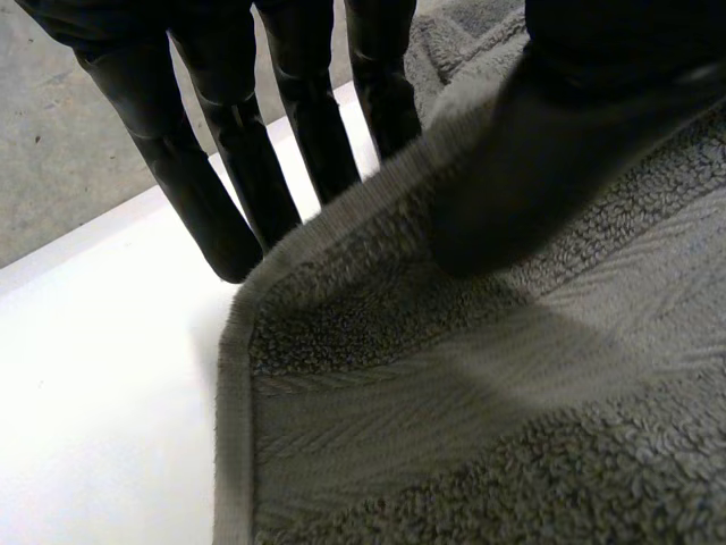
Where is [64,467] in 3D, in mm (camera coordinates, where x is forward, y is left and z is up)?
(247, 168, -107)

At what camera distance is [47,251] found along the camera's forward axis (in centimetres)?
47.8

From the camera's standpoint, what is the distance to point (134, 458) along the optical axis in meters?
0.240

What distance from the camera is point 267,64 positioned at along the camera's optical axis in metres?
0.572

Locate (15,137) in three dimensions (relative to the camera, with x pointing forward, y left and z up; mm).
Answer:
(468, 370, 147)

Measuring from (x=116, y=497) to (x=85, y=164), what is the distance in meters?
0.418

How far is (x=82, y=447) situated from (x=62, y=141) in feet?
1.257

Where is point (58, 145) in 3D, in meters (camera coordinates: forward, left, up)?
(0.489, 0.339, 0.144)

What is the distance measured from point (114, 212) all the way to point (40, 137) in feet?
0.341

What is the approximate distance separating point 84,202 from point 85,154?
0.055 meters

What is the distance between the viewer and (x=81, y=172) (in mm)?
506

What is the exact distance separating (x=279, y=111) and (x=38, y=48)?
0.265m

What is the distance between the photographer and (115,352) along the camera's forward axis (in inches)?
12.29

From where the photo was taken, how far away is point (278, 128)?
1.795 feet

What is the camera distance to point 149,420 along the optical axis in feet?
0.846

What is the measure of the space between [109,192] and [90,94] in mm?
108

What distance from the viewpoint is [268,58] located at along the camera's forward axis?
569 mm

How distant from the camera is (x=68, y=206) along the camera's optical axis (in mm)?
509
